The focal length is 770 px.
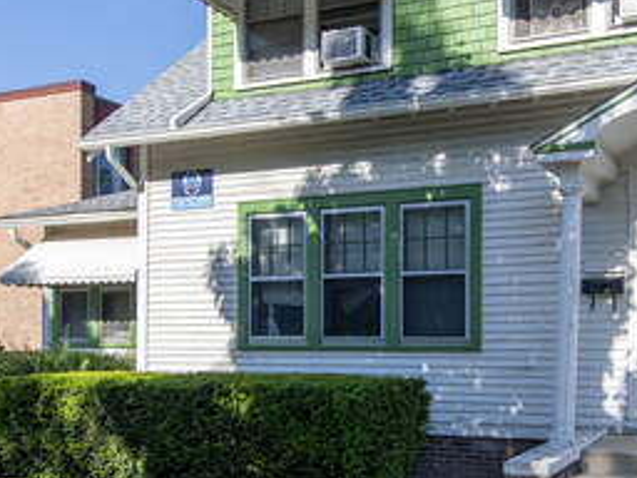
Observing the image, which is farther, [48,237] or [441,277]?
[48,237]

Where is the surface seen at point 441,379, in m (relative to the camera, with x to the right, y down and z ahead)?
(1.34, 1.47, 8.28)

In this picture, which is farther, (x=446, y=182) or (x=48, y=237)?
(x=48, y=237)

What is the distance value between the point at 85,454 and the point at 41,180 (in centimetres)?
1395

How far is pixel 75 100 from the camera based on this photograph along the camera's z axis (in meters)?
20.5

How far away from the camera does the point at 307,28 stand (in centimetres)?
955

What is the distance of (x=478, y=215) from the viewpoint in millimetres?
8068

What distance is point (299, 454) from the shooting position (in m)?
6.95

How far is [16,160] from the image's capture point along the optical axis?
21.7 meters

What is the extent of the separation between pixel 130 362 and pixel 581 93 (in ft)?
25.1

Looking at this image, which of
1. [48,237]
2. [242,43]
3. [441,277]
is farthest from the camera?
[48,237]

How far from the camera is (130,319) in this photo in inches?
619

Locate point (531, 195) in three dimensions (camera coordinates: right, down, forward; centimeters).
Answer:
(219, -45, 772)

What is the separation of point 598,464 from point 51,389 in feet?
17.8

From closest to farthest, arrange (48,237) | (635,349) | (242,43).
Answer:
1. (635,349)
2. (242,43)
3. (48,237)

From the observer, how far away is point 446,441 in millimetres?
8176

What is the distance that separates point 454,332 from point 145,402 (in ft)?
10.0

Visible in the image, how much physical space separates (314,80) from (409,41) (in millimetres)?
1323

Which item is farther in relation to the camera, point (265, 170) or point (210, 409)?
point (265, 170)

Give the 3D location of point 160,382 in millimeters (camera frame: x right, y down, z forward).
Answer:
(-1398, 1303, 7881)

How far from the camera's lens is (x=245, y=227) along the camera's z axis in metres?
9.87

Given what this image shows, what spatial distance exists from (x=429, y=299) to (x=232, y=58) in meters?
4.14

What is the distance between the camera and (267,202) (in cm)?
967
